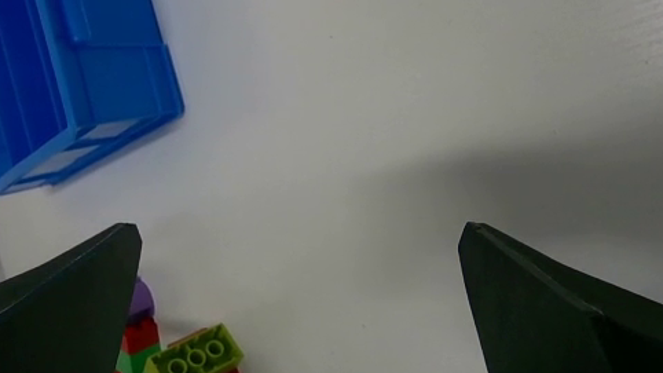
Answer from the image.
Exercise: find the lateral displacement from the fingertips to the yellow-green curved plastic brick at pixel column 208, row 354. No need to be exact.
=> Left by 7 cm.
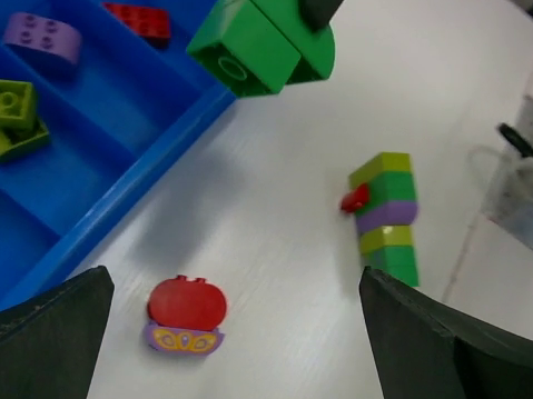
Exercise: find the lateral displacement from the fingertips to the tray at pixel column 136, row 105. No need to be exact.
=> Left by 10 cm.
